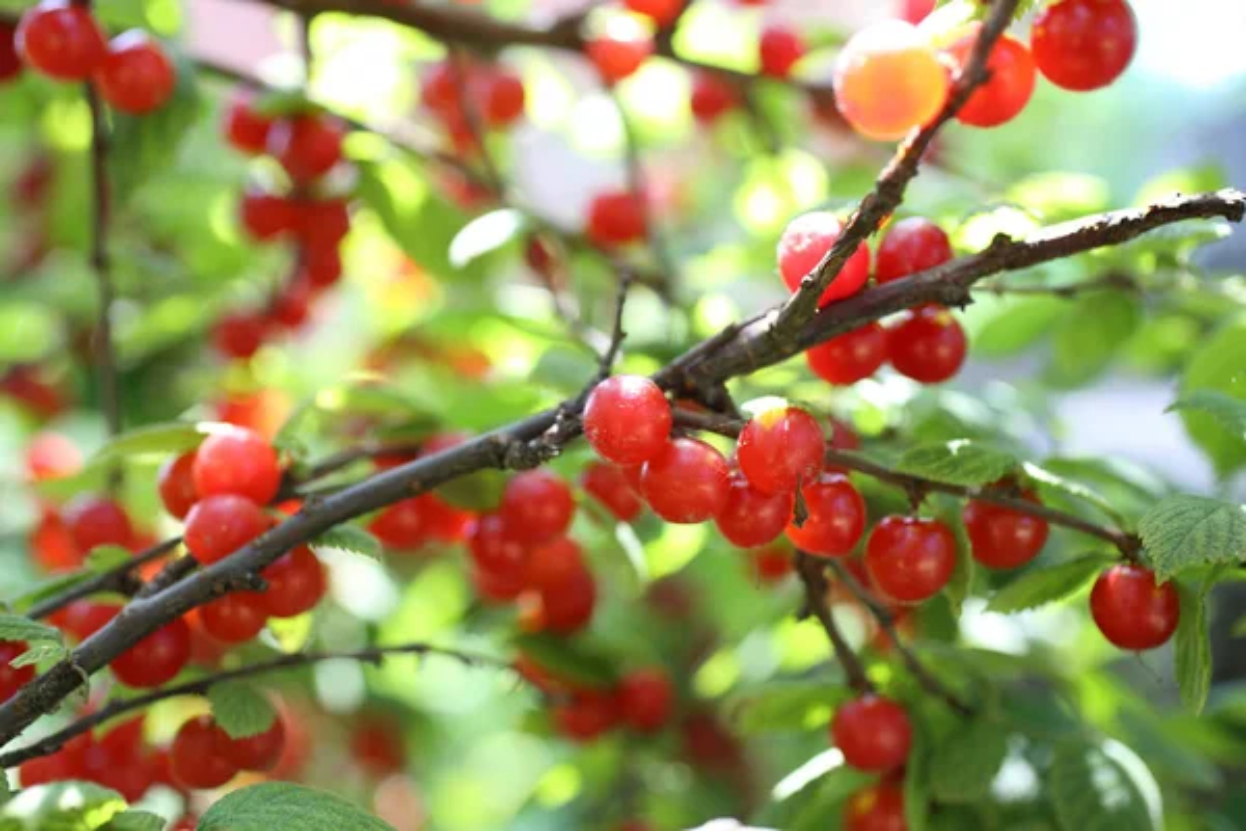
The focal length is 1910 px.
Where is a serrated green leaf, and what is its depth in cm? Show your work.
Position in the image: (1047, 584)
Opposite edges: (987, 607), (1109, 559)
Apparent size = sqrt((1109 - 987)^2 + (607 - 559)^2) = 131 px
Actual size ≈ 1.7 cm
Depth = focal length * actual size / apparent size = 1910 * 1.7 / 131 = 24.8 cm
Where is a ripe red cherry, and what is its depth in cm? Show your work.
Position in the image: (999, 82)
Opposite edges: (981, 23), (1001, 123)
Apparent size = sqrt((1001 - 981)^2 + (123 - 23)^2) = 102 px
Actual size ≈ 1.2 cm
Depth = focal length * actual size / apparent size = 1910 * 1.2 / 102 = 22.5 cm
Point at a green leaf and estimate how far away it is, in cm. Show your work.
Position in the image: (1193, 647)
Opposite edges: (1193, 591), (1193, 711)
Apparent size = 711 - 591 = 120 px
Actual size ≈ 1.5 cm
Depth = focal length * actual size / apparent size = 1910 * 1.5 / 120 = 23.9 cm
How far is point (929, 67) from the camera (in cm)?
21.8
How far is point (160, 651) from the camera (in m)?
0.256
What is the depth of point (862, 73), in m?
0.221
